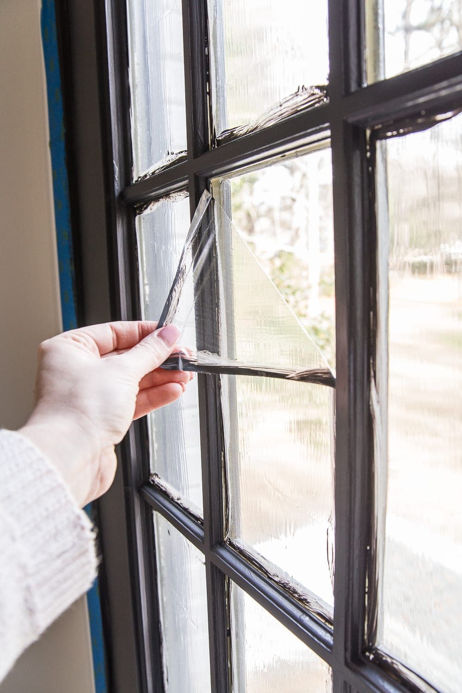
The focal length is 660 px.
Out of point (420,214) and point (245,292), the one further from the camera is point (245,292).
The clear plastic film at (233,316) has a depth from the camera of 19.4 inches.
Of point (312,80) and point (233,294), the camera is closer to point (312,80).
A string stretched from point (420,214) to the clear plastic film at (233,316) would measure 6.7 inches.
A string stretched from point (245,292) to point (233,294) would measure 0.6 inches.
